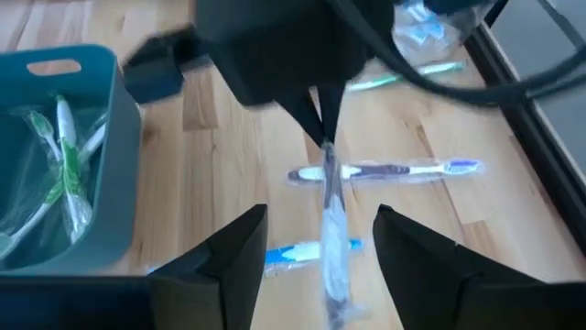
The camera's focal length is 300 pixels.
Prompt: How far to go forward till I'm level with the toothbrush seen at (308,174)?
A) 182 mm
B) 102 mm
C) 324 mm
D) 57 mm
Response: A) 182 mm

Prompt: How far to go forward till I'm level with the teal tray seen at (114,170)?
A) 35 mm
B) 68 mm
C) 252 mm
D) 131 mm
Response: D) 131 mm

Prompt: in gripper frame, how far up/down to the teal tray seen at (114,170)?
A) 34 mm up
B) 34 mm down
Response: B) 34 mm down

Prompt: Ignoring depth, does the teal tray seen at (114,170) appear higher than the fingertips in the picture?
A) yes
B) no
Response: A) yes

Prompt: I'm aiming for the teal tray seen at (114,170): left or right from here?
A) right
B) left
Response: B) left

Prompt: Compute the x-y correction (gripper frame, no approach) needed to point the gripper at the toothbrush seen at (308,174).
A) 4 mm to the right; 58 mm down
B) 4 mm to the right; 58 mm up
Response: A) 4 mm to the right; 58 mm down

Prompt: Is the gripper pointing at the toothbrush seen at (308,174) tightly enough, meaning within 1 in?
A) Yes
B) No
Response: B) No

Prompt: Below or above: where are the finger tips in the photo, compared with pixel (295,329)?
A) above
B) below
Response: A) above

